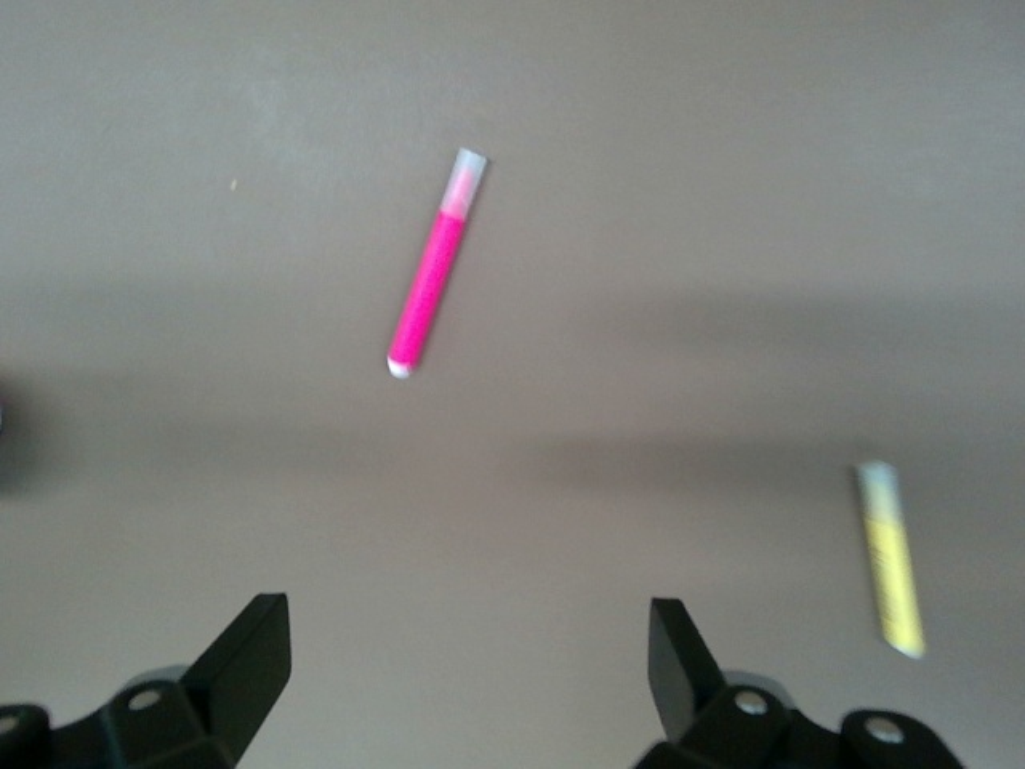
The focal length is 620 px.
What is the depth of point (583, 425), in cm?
38.2
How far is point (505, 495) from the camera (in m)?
0.399
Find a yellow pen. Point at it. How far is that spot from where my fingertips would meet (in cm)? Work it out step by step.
Where the fingertips would meet: pixel (475, 612), depth ≈ 16.4 cm
Yellow pen: pixel (888, 558), depth ≈ 38.3 cm
Forward = object depth − fingertip depth = 38.3 − 16.4 = 21.9 cm
Right of the fingertips ≈ 24.2 cm
Down from the fingertips ≈ 4.7 cm
Distance = √(forward² + right² + down²) = √(21.9² + 24.2² + 4.7²) = 33.0 cm
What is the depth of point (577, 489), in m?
0.394
